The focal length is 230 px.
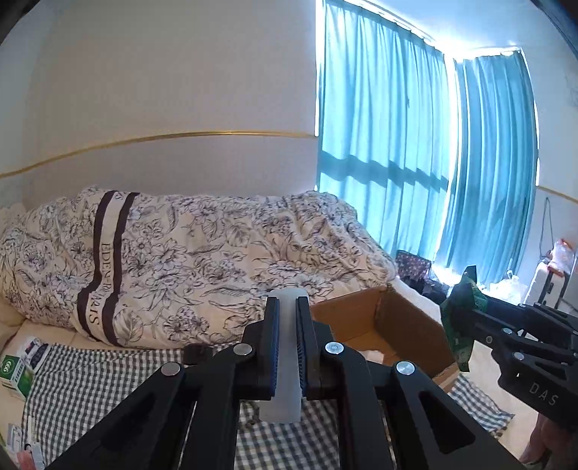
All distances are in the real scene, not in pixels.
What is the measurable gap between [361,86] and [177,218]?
58.45 inches

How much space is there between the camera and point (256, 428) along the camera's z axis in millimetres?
313

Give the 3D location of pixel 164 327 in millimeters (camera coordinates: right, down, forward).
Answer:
(-304, 224, 478)

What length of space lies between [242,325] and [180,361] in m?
0.186

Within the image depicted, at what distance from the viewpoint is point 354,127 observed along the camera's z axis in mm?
1462

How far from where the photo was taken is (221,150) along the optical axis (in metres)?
1.175

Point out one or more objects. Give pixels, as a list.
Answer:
- checked cloth (86, 386)

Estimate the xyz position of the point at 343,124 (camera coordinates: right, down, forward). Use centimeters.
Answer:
(37.1, -75.1, 142.7)

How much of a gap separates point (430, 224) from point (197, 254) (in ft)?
6.911

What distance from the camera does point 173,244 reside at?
2.429 feet

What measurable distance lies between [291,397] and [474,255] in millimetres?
2486

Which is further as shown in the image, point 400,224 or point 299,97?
point 400,224

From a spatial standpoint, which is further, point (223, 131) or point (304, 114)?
point (304, 114)

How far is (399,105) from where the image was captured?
1.500 m

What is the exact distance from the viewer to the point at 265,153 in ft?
4.134

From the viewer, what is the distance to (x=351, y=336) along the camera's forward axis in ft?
1.765

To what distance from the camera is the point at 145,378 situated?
383mm

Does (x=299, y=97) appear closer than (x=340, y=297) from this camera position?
No
